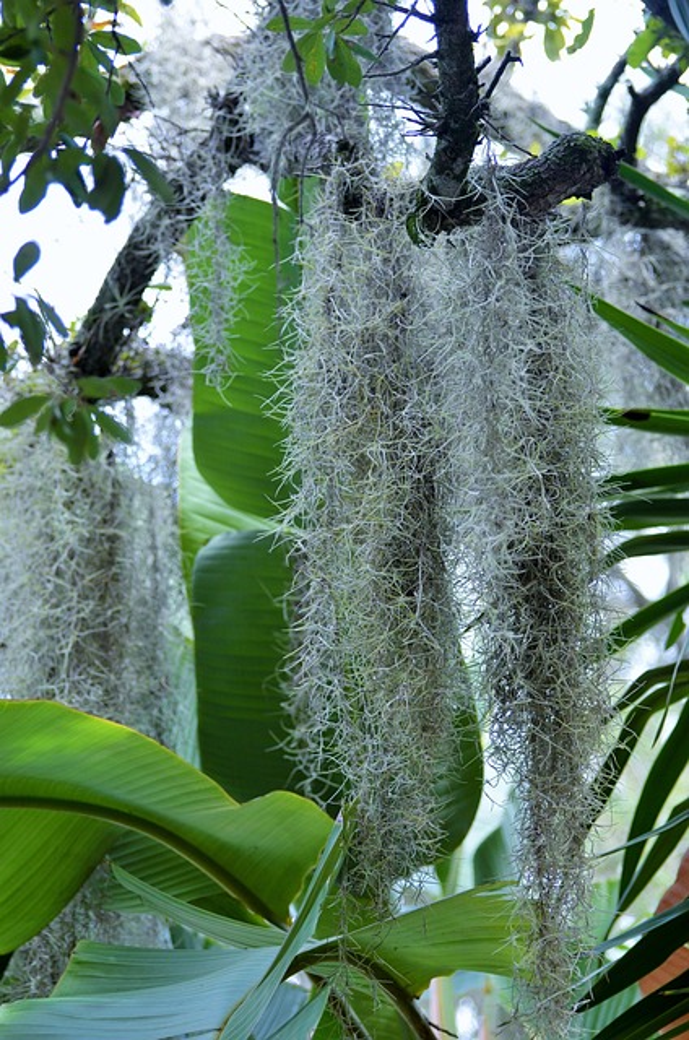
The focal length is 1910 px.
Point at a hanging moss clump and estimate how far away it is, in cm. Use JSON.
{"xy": [369, 540], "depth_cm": 223.3}
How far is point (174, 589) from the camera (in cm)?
353.1
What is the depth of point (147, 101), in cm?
337.3
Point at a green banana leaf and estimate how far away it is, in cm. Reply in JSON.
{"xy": [254, 556], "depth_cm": 310.1}
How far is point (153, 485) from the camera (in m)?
3.542
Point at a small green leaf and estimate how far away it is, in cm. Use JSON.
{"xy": [108, 187], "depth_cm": 193.7}
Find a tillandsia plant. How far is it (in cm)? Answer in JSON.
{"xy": [532, 550], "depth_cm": 216.4}
